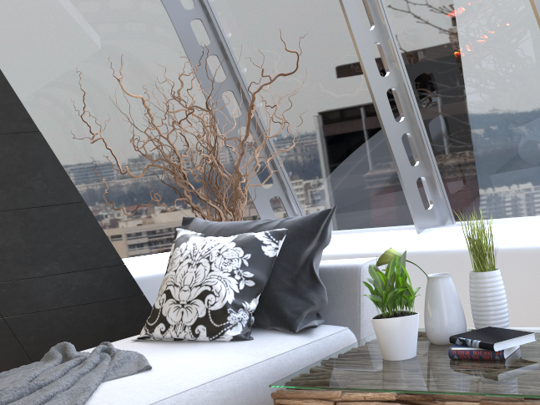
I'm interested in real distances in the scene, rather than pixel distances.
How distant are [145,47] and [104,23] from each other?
1.10ft

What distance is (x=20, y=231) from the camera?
4262 mm

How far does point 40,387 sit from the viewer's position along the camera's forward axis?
255cm

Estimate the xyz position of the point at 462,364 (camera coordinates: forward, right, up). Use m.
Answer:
(2.40, 0.62, -0.52)

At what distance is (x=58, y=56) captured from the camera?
17.3 ft

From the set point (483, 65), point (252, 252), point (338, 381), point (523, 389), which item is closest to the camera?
point (523, 389)

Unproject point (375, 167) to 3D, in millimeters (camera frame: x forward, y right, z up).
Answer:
(5051, 727, 241)

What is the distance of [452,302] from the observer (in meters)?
2.71

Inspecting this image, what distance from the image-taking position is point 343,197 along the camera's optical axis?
540cm

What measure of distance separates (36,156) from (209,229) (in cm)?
122

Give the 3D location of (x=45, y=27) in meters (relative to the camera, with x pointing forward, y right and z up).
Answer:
(5.26, -1.60, 1.25)

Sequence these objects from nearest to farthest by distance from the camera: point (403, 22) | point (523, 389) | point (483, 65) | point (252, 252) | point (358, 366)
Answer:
point (523, 389), point (358, 366), point (252, 252), point (483, 65), point (403, 22)

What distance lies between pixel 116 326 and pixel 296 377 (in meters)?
2.16

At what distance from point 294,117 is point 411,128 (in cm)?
107

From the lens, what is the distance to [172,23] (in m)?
5.57

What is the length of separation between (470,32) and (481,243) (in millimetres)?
1852

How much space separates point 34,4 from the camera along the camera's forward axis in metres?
5.24

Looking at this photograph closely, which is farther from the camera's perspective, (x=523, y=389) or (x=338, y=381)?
(x=338, y=381)

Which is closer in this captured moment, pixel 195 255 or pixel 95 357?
pixel 95 357

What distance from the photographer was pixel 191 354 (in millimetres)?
2993

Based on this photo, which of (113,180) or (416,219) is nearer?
(416,219)

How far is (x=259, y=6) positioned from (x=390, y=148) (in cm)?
153

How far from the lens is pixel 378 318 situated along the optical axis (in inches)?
103
